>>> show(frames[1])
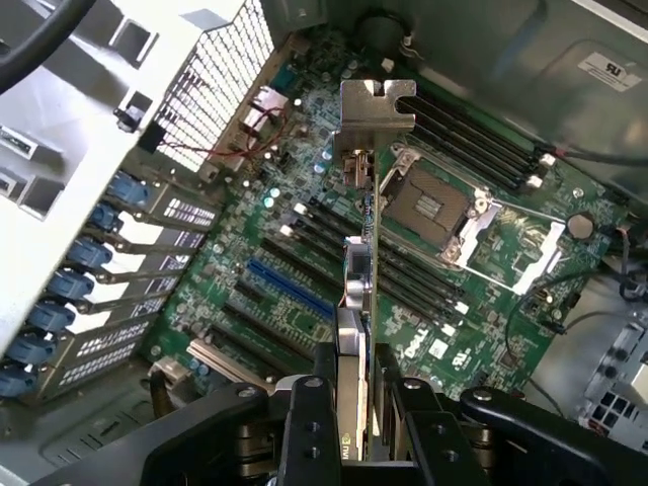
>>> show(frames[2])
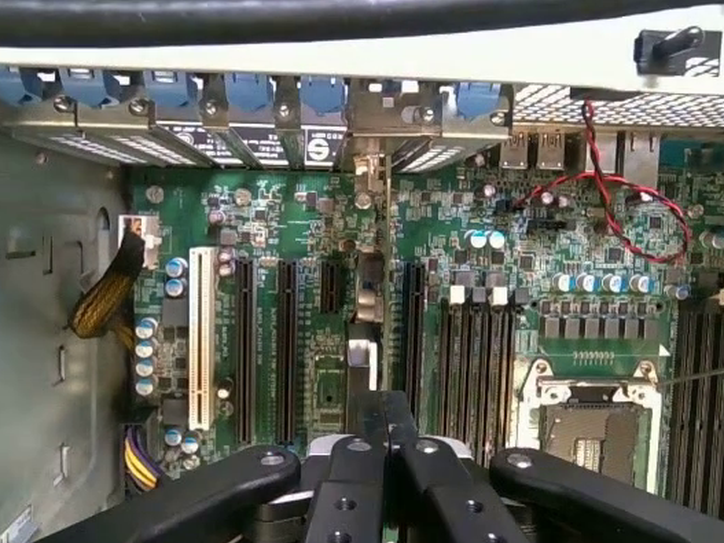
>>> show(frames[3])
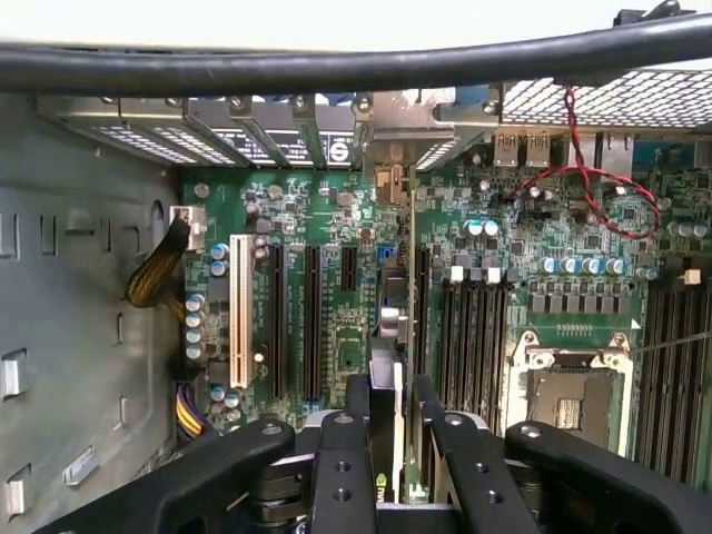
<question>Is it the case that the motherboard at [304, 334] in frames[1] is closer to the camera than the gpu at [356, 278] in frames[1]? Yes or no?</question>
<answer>no</answer>
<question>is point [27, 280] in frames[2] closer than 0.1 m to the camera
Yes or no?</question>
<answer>no</answer>
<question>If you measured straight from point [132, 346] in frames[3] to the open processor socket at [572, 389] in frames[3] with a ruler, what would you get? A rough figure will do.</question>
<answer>roughly 0.25 m</answer>
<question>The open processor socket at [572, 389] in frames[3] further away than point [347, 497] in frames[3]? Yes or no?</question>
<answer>yes</answer>
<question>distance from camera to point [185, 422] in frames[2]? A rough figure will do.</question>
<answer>Maybe 0.26 m.</answer>
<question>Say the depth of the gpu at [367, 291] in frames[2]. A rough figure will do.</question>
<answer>Around 0.21 m.</answer>
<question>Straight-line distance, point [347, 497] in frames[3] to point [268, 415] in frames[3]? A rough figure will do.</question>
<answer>Approximately 0.19 m.</answer>
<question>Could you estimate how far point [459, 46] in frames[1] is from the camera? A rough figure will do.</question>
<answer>Point [459, 46] in frames[1] sits about 0.27 m away.</answer>
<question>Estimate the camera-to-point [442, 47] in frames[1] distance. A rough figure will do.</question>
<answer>It's roughly 0.29 m from the lens.</answer>
